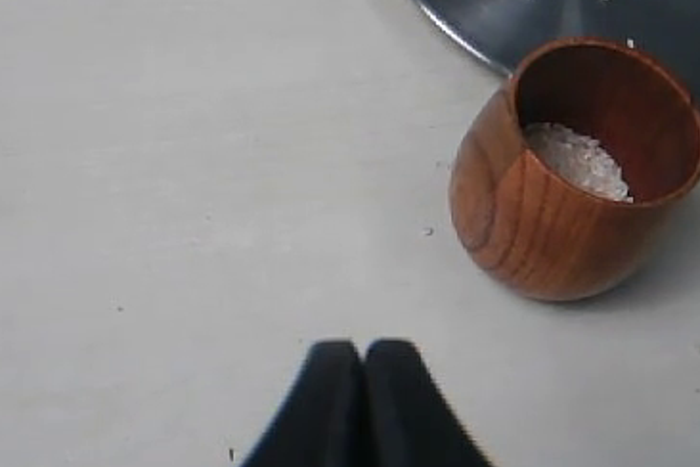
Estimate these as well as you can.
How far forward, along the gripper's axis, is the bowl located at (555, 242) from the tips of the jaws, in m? 0.171
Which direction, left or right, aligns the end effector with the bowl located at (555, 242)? right
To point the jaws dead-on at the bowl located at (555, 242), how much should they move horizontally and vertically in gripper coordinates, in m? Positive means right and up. (0.063, -0.057)
